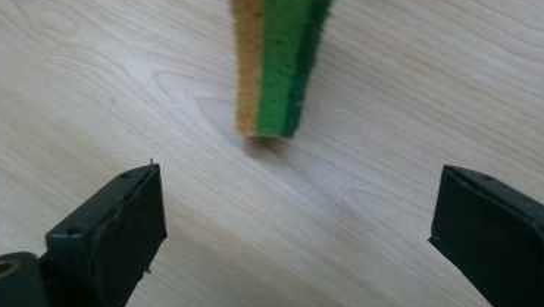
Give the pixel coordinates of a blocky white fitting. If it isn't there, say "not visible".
not visible
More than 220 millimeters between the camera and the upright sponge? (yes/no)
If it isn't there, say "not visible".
no
